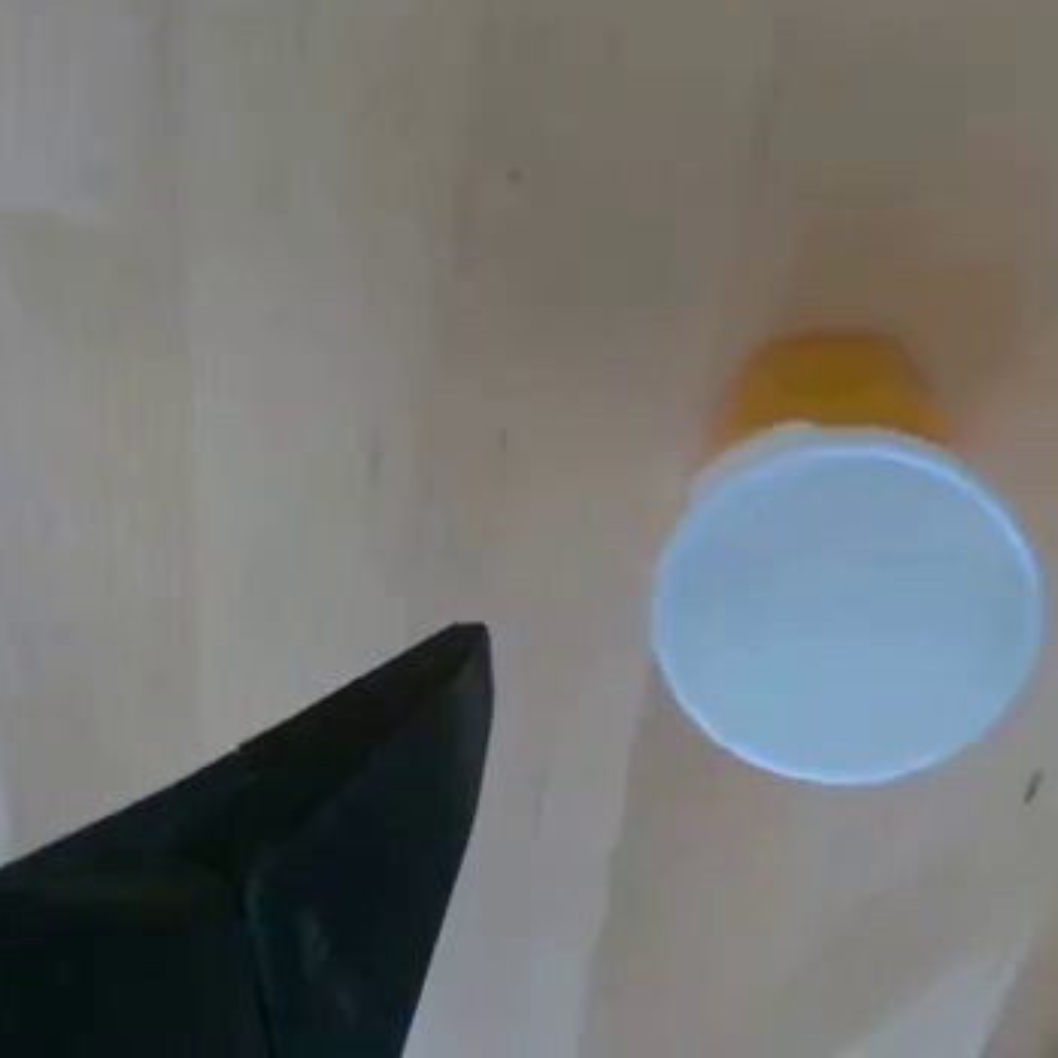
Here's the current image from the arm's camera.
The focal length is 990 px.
Query: Judging by the image, how wide do you think the white cap is, in mm?
Result: 44
Query: depth of the white cap
Report lengths in mm.
Result: 114
